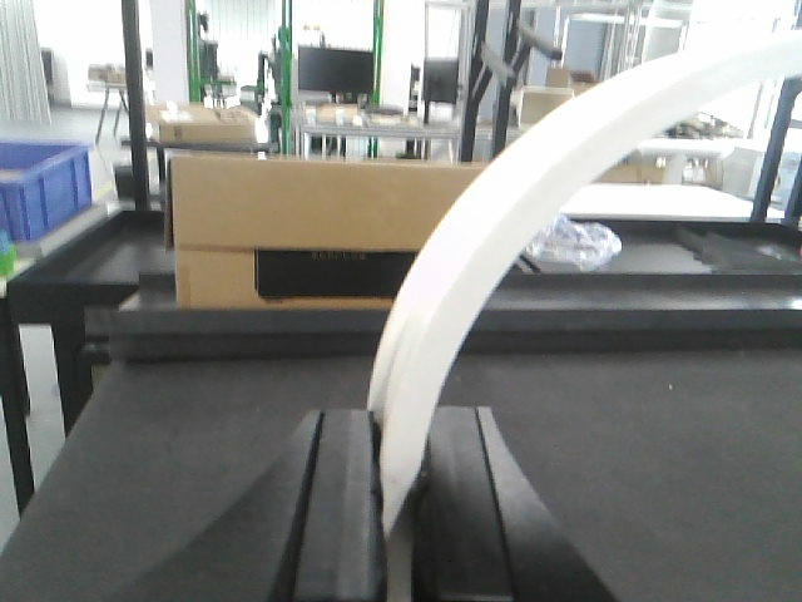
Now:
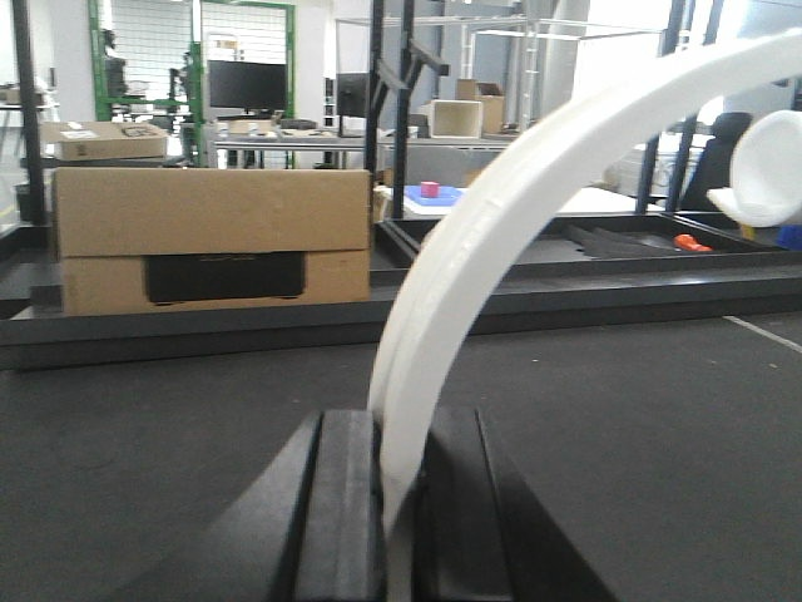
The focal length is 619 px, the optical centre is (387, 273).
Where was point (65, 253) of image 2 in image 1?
[179, 244]
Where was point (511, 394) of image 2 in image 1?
[644, 422]
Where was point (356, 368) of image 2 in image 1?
[468, 379]
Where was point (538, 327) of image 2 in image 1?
[664, 345]
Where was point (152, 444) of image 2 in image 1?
[264, 451]
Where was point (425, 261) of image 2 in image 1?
moved
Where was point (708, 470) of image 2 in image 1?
out of view
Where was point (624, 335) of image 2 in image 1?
[764, 359]
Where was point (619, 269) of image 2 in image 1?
[750, 281]
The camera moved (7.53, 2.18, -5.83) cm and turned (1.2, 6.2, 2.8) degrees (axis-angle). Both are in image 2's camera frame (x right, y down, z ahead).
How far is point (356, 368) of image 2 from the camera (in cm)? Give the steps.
Same point in image 1: (468, 379)
Lens distortion: small
Corrected for the turn = (468, 379) rotated by (-1.2, -6.2, -2.8) degrees = (406, 389)
Parallax in x = 406 - 356 = 50 px
Pixels from centre = 406 - 387 = 19 px
Depth = (focal length × move right - pixels from centre × move ahead) / parallax = (619 × 7.53 - 19 × (-5.83)) / 50 = (4661.07 - (-110.77)) / 50 = 4771.84 / 50 = 95.4 cm
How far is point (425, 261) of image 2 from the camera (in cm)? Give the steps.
Same point in image 1: it moved, so can't triangulate
Estimated depth ≈ 10.1 cm
